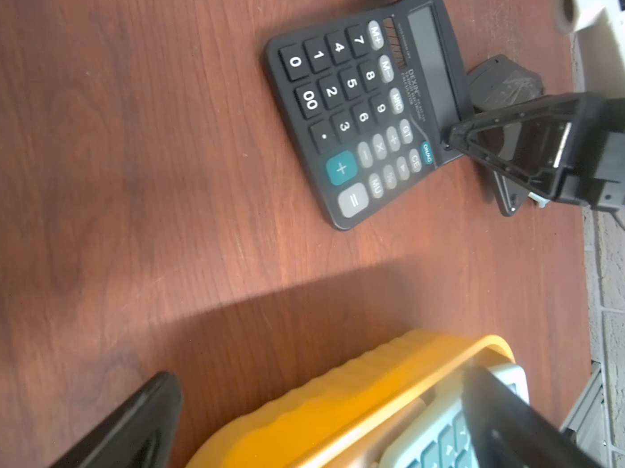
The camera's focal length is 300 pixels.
1. Please estimate how far the black calculator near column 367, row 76 lies ahead of the gripper tips along its pointing axis. Use inches. Just the number.
6.1
2. is the gripper right of the black calculator
(Y/N)
N
